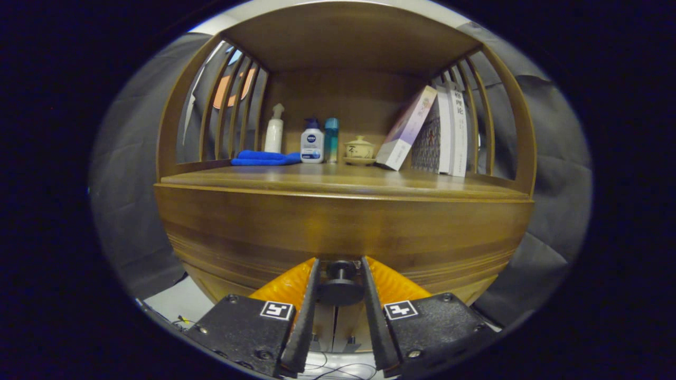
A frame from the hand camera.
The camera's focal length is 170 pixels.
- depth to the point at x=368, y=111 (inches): 17
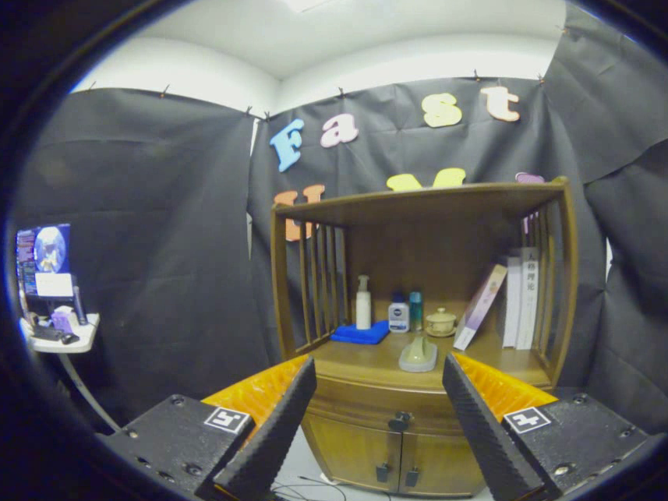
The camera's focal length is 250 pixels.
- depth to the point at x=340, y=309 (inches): 30
